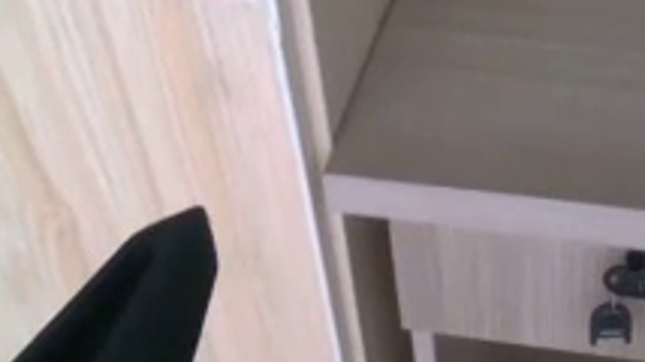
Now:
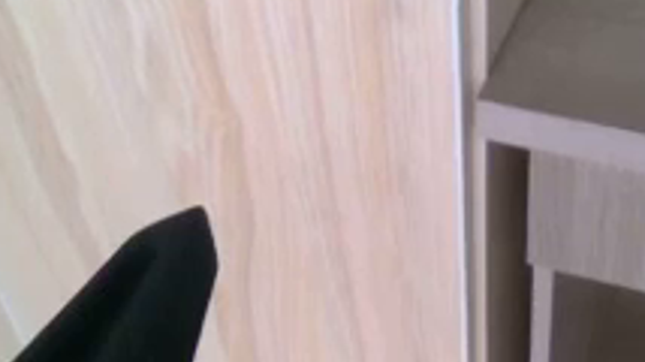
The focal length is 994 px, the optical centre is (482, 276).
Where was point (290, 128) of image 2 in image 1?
[128, 217]
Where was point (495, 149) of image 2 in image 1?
[352, 221]
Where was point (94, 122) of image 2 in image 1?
out of view
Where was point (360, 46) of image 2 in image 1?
[188, 129]
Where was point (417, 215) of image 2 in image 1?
[279, 294]
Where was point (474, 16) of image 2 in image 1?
[309, 87]
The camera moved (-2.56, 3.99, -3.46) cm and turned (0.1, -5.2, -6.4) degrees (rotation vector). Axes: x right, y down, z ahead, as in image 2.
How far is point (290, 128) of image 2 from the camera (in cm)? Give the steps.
Match in image 1: (128, 217)
Lens distortion: small
Corrected for the turn = (128, 217) rotated by (-0.1, 5.2, 6.4) degrees = (235, 187)
Parallax in y = 187 - 128 = 59 px
Pixels from centre = 187 - 276 = -89 px
Depth = (focal length × move down - pixels from centre × move ahead) / parallax = (994 × 3.99 - (-89) × (-3.46)) / 59 = (3966.06 - 307.94) / 59 = 3658.12 / 59 = 62.0 cm
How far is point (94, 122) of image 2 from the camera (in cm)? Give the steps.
Match in image 1: out of view, so can't triangulate
Depth by eye ≈ 67.5 cm
